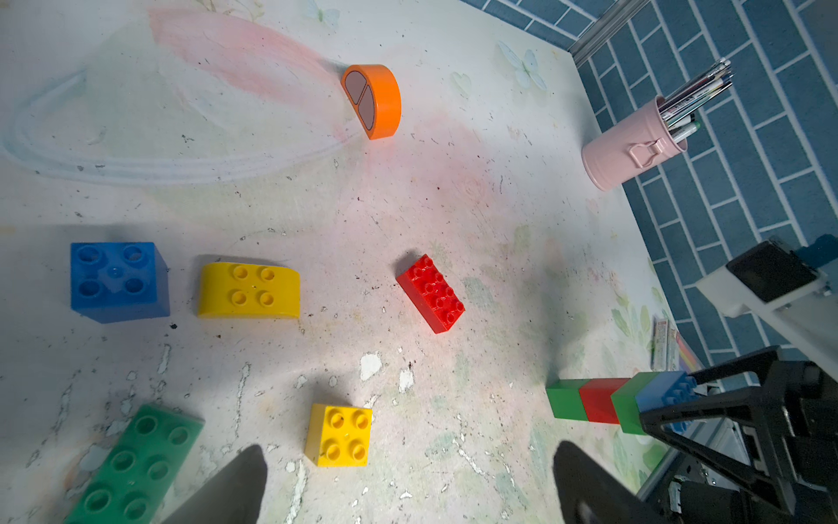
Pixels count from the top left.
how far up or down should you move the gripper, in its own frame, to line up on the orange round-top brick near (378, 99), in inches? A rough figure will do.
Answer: up: 4
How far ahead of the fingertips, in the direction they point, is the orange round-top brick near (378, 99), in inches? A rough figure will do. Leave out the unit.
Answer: 10
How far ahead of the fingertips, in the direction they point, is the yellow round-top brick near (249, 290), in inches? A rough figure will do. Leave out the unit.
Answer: 4
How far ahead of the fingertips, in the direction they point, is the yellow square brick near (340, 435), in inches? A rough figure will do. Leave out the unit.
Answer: 2
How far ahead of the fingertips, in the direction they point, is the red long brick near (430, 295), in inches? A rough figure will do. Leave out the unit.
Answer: 7
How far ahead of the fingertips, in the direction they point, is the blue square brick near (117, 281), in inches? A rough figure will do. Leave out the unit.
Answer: 3
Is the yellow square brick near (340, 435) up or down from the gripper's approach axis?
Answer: down
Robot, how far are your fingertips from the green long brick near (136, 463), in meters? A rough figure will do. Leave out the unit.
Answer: 0.15
